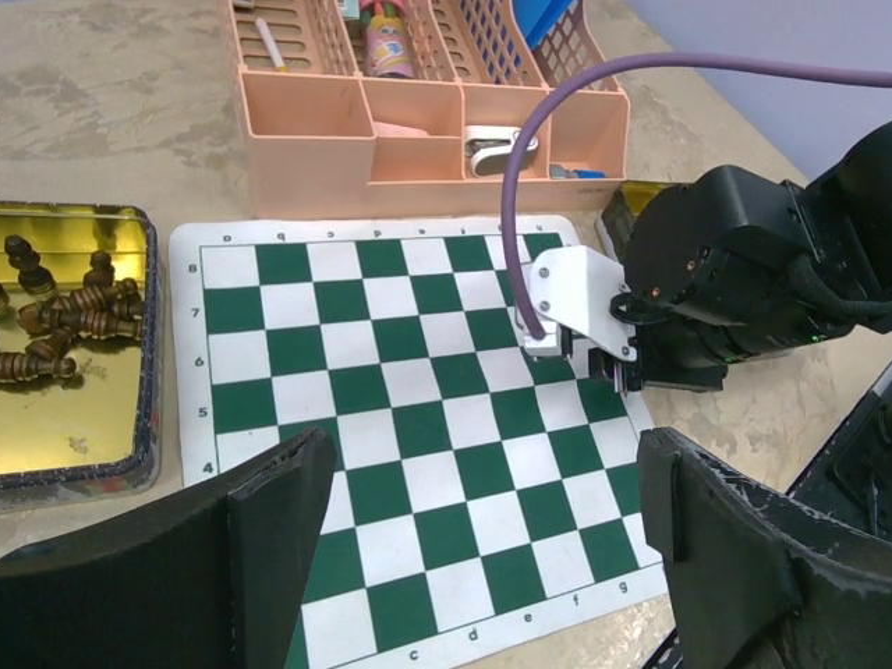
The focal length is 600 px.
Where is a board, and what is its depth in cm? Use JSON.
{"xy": [344, 333], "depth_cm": 43.4}
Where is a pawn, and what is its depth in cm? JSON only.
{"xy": [36, 282], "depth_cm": 37.0}
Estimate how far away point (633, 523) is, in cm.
43.7
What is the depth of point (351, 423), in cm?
40.3
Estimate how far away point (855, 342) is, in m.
0.624
